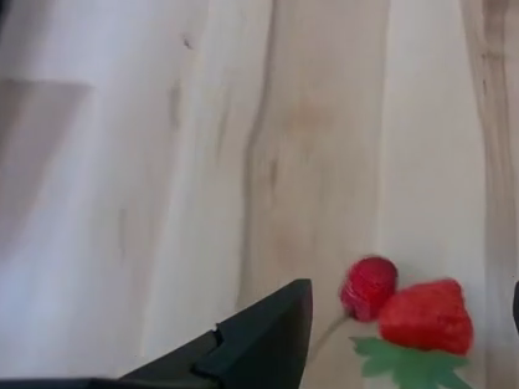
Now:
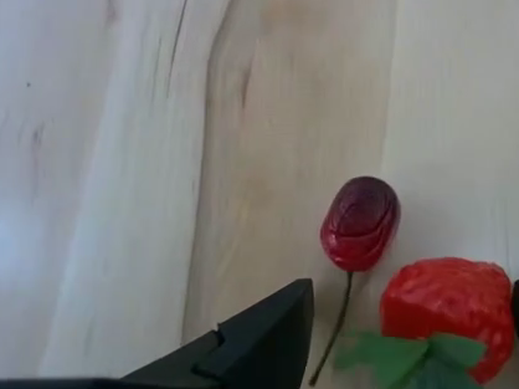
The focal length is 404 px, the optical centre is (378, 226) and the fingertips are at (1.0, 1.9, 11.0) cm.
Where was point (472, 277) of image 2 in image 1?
[441, 295]
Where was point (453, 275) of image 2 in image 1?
[429, 295]
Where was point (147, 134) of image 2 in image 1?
[202, 209]
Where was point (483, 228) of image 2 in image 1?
[450, 269]
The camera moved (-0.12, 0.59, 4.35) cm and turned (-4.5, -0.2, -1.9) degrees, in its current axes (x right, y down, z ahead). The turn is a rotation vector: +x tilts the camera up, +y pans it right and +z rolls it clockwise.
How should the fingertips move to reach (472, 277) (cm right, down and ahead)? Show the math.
Same point in image 1: (441, 295)
Lens distortion: small
Corrected for the turn = (441, 295) rotated by (4.5, 0.2, 1.9) degrees = (440, 265)
Parallax in x = 440 - 472 = -32 px
Pixels from centre = 440 - 378 = 62 px
Depth = (focal length * move right - pixels from centre * move ahead) / parallax = (404 * (-0.12) - 62 * 4.35) / (-32) = (-48.48 - 269.7) / (-32) = -318.18 / (-32) = 9.9 cm
Right of the camera = (x - centre x) * depth / focal length = (472 - 378) * 9.9 / 404 = 2.3 cm
Down from the camera = (y - centre y) * depth / focal length = (277 - 226) * 9.9 / 404 = 1.2 cm
Offset = (right, down, depth) - fingertips = (2.3, 1.2, 9.9) - (1.0, 1.9, 11.0) = (1.3, -0.7, -1.1) cm
Between the fingers? yes
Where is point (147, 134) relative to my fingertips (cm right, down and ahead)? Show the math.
Same point in image 1: (202, 209)
Lens distortion: small
Corrected for the turn = (202, 209) rotated by (4.5, 0.2, 1.9) degrees = (204, 171)
Parallax in x = 204 - 147 = 57 px
Pixels from centre = 204 - 378 = -174 px
Depth = (focal length * move right - pixels from centre * move ahead) / parallax = (404 * (-0.12) - (-174) * 4.35) / 57 = (-48.48 - (-756.9)) / 57 = 708.42 / 57 = 12.4 cm
Right of the camera = (x - centre x) * depth / focal length = (147 - 378) * 12.4 / 404 = -7.1 cm
Down from the camera = (y - centre y) * depth / focal length = (134 - 226) * 12.4 / 404 = -2.8 cm
Offset = (right, down, depth) - fingertips = (-7.1, -2.8, 12.4) - (1.0, 1.9, 11.0) = (-8.1, -4.7, 1.4) cm
Between the fingers? no
